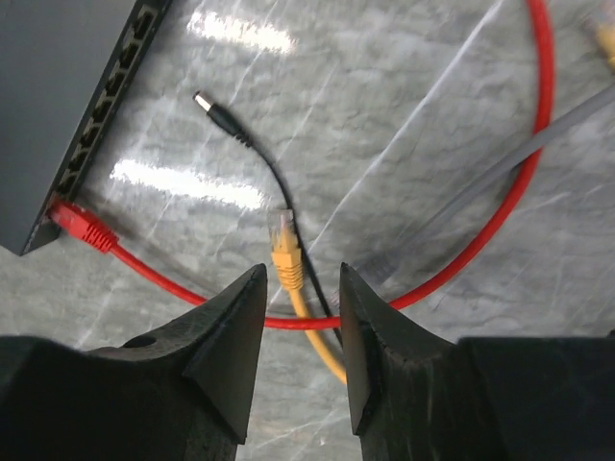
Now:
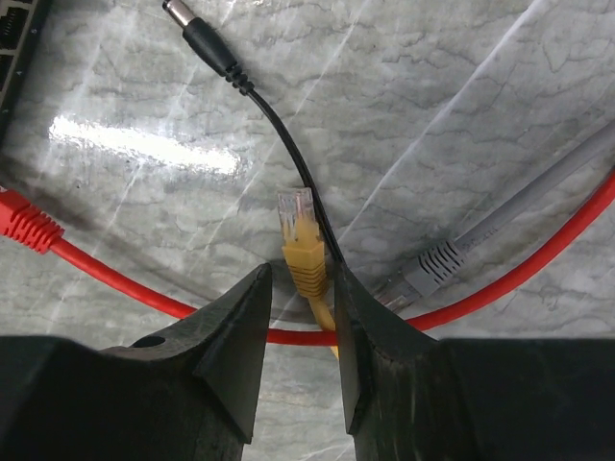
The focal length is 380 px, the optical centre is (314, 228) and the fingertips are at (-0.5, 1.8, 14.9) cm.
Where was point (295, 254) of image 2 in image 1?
[280, 256]
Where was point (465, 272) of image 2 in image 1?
[403, 277]
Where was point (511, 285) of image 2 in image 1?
[435, 287]
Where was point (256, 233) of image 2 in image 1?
[250, 244]
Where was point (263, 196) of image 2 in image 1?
[255, 217]
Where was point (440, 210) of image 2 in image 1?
[380, 230]
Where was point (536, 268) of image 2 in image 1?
[453, 273]
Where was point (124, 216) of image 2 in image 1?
[159, 230]
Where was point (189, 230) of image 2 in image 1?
[203, 241]
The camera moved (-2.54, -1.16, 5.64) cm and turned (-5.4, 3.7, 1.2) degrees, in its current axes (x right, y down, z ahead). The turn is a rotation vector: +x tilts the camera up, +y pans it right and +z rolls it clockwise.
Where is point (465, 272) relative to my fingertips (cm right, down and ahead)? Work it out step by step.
Same point in image 1: (403, 277)
Lens distortion: small
With the camera's turn undone = (403, 277) rotated by (5.4, -3.7, -1.2) degrees = (378, 239)
Disparity in x = 378 − 465 = -87 px
Pixels from centre = 378 − 314 = 64 px
Depth = (focal length × move right − pixels from centre × move ahead) / disparity = (380 × (-2.54) − 64 × 5.64) / (-87) = (-965.2 − 360.96) / (-87) = -1326.16 / (-87) = 15.2 cm
Right of the camera = (x − centre x) × depth / focal length = (465 − 314) × 15.2 / 380 = 6.0 cm
Down from the camera = (y − centre y) × depth / focal length = (272 − 228) × 15.2 / 380 = 1.8 cm
Offset = (right, down, depth) − fingertips = (6.0, 1.8, 15.2) − (-0.5, 1.8, 14.9) = (6.5, 0.0, 0.3) cm
Between the fingers? no
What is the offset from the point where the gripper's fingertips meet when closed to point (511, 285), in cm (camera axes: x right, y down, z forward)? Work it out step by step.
Same point in image 1: (435, 287)
Lens distortion: small
With the camera's turn undone = (435, 287) rotated by (5.4, -3.7, -1.2) degrees = (408, 248)
Disparity in x = 408 − 511 = -103 px
Pixels from centre = 408 − 314 = 94 px
Depth = (focal length × move right − pixels from centre × move ahead) / disparity = (380 × (-2.54) − 94 × 5.64) / (-103) = (-965.2 − 530.16) / (-103) = -1495.36 / (-103) = 14.5 cm
Right of the camera = (x − centre x) × depth / focal length = (511 − 314) × 14.5 / 380 = 7.5 cm
Down from the camera = (y − centre y) × depth / focal length = (285 − 228) × 14.5 / 380 = 2.2 cm
Offset = (right, down, depth) − fingertips = (7.5, 2.2, 14.5) − (-0.5, 1.8, 14.9) = (8.0, 0.4, -0.4) cm
Between the fingers? no
